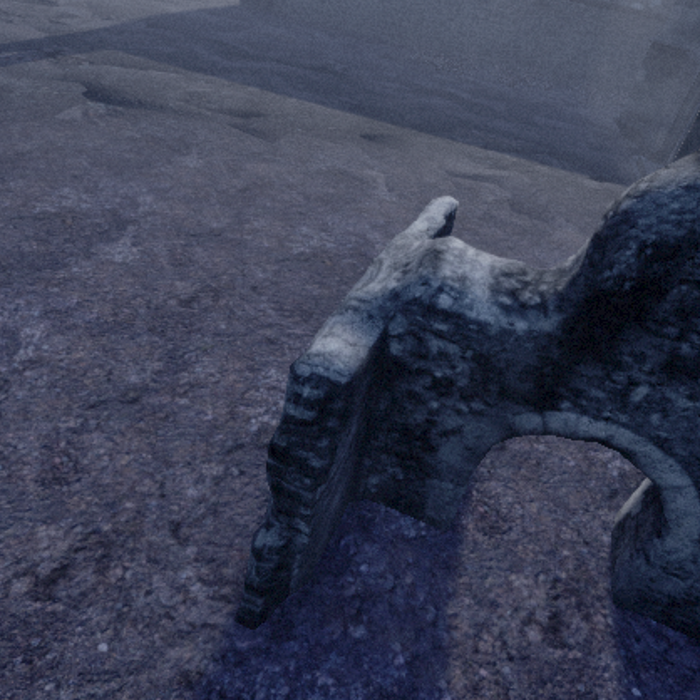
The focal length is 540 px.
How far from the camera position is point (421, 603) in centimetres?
357

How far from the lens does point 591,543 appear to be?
4.19 meters

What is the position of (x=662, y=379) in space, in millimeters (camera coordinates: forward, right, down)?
(2841, 1686, 164)

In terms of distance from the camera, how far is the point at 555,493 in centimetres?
456

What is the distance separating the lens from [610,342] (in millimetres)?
2859

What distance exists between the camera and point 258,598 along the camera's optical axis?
317 centimetres

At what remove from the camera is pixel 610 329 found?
9.29 feet

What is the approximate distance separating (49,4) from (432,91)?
12536 millimetres

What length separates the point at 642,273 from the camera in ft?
8.39

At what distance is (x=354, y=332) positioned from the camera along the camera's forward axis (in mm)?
3064

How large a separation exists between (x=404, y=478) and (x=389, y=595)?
0.83 meters

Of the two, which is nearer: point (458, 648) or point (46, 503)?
point (458, 648)

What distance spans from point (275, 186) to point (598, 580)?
7.42 metres

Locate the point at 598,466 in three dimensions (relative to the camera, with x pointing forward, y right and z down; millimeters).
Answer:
(4906, 2335, 1100)

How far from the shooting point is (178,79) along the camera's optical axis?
13.3 metres

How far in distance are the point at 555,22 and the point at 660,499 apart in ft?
77.5

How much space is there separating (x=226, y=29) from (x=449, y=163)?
41.7 feet

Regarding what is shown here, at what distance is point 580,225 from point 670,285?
8.03 m

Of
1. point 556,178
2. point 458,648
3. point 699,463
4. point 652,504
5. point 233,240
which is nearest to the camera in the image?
point 699,463

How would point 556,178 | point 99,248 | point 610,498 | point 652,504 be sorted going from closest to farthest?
point 652,504 < point 610,498 < point 99,248 < point 556,178

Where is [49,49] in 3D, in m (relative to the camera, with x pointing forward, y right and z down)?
(13.58, -7.24, -7.22)

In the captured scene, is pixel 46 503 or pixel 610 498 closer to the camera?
pixel 46 503

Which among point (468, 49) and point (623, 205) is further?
point (468, 49)
